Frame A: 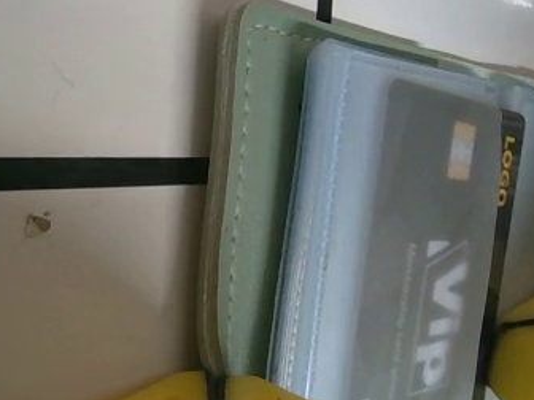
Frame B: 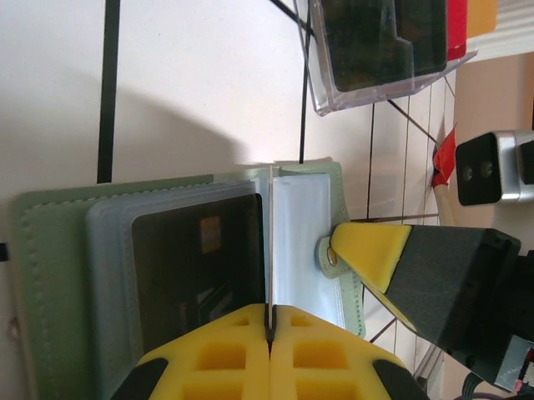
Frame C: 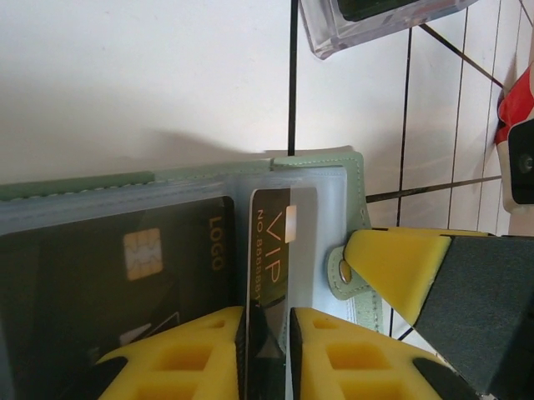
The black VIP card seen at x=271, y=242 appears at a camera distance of 8.5 cm.
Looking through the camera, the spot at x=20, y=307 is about 6.0 cm away.
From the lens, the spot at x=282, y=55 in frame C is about 11.5 cm away.
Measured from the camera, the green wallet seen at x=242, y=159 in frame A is 8.9 cm away.
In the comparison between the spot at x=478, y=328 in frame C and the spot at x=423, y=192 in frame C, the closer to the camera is the spot at x=478, y=328 in frame C.
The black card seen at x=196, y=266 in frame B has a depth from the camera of 10.8 cm.
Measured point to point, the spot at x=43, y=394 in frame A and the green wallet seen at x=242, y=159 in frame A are 4.1 cm apart.
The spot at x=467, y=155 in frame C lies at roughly 28.6 cm from the camera.
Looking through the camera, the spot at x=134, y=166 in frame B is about 9.4 cm away.
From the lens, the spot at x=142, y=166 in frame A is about 8.5 cm away.
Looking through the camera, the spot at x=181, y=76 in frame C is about 8.9 cm away.
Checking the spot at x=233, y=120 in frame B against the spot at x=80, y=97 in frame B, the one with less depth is the spot at x=80, y=97 in frame B.
